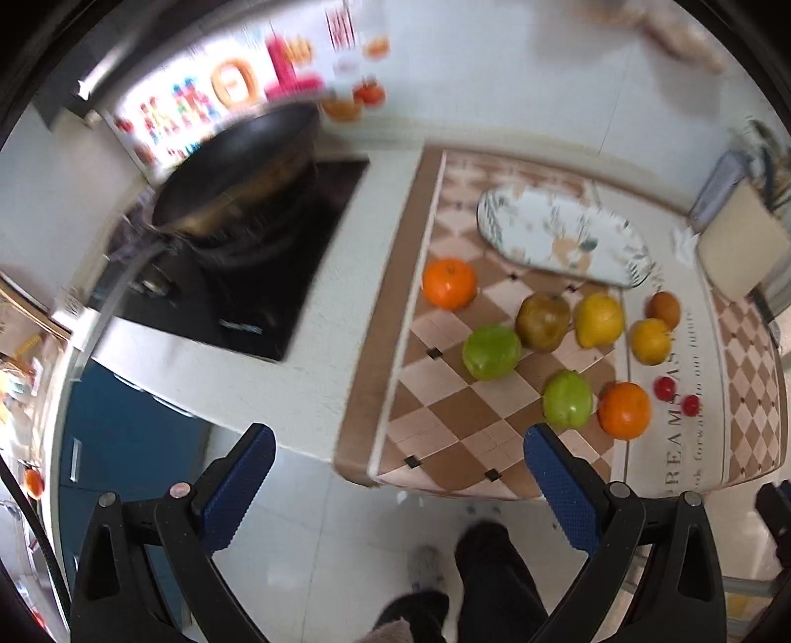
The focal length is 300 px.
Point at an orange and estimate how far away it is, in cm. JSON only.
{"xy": [449, 280], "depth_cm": 31.4}
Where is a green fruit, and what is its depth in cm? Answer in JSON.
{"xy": [493, 349], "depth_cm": 28.4}
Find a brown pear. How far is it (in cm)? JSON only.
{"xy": [545, 315], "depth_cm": 28.0}
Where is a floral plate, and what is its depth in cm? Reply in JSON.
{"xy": [545, 231], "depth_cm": 38.2}
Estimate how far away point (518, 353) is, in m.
0.288
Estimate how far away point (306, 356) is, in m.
0.343
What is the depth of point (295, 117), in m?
0.370
